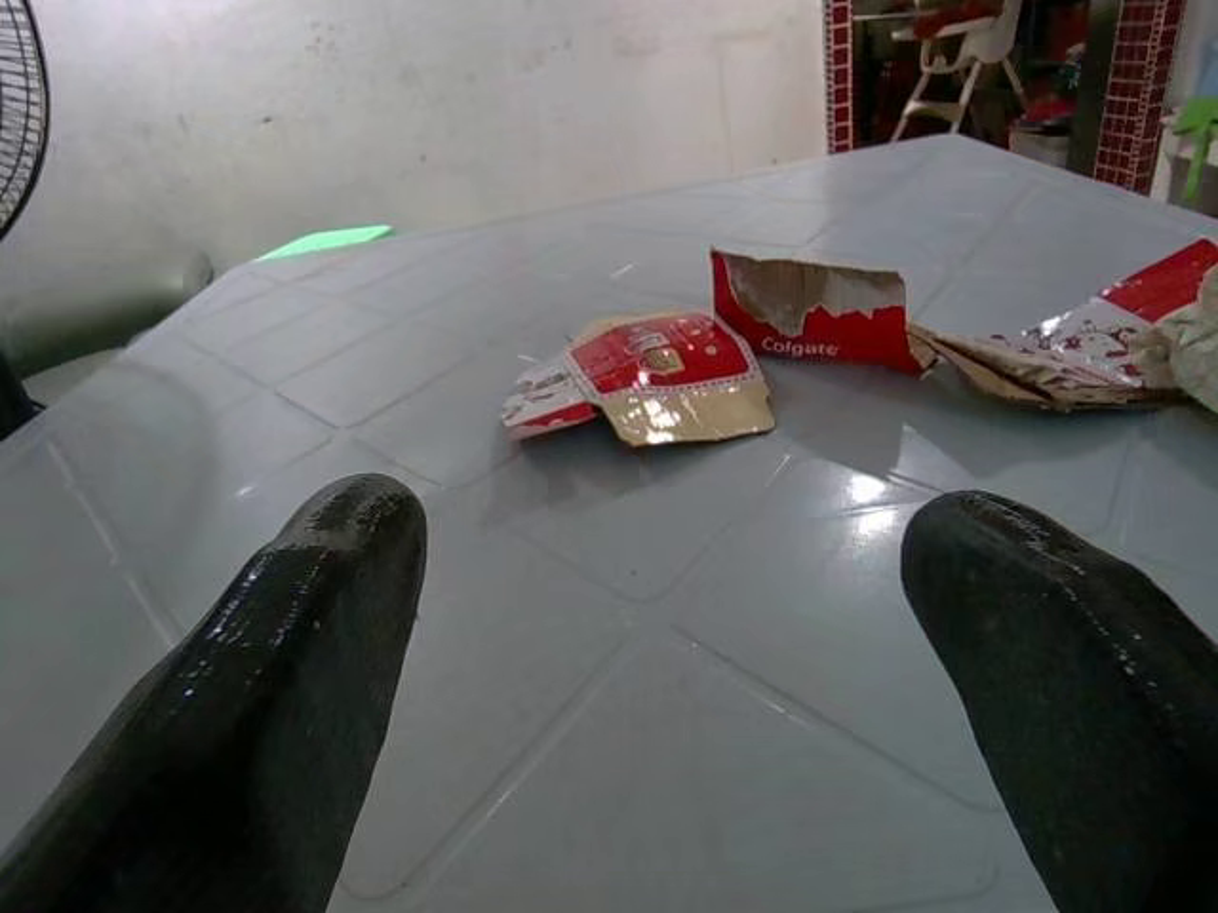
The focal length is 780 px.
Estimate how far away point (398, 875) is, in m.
0.18
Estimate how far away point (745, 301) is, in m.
0.39
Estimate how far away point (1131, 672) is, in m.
0.07
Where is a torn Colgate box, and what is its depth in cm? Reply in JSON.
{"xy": [670, 379], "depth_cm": 34.9}
